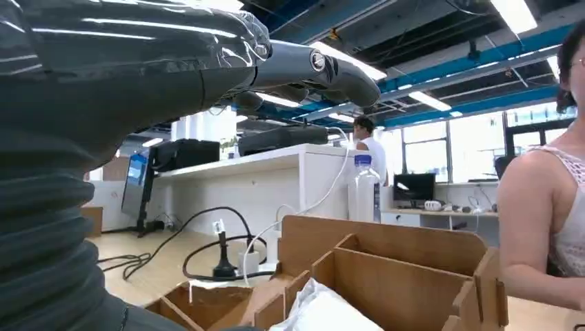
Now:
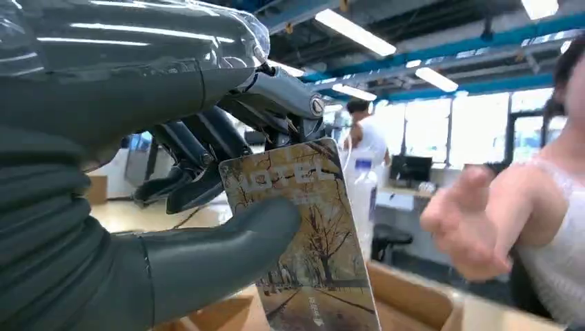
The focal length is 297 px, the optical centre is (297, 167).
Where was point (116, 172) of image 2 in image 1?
[113, 203]
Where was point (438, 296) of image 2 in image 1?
[467, 239]
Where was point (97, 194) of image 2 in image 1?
[92, 226]
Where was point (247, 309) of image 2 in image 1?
[244, 301]
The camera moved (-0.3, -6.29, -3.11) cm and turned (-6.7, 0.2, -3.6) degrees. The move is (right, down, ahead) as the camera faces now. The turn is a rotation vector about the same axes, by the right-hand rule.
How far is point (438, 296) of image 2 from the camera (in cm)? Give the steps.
Same point in image 1: (467, 239)
Lens distortion: small
With the camera's turn undone = (467, 239) rotated by (6.7, -0.2, 3.6) degrees = (458, 213)
Parallax in y = 213 - 296 = -83 px
Pixels from centre = 213 - 167 = 46 px
Depth = (focal length × move down - pixels from centre × move ahead) / parallax = (297 × (-6.29) - 46 × (-3.11)) / (-83) = (-1868.13 - (-143.06)) / (-83) = -1725.07 / (-83) = 20.8 cm
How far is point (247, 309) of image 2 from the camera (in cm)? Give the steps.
Same point in image 1: (244, 301)
Lens distortion: small
With the camera's turn undone = (244, 301) rotated by (6.7, -0.2, 3.6) degrees = (238, 258)
Parallax in y = 258 - 309 = -51 px
Pixels from centre = 258 - 167 = 91 px
Depth = (focal length × move down - pixels from centre × move ahead) / parallax = (297 × (-6.29) - 91 × (-3.11)) / (-51) = (-1868.13 - (-283.01)) / (-51) = -1585.12 / (-51) = 31.1 cm
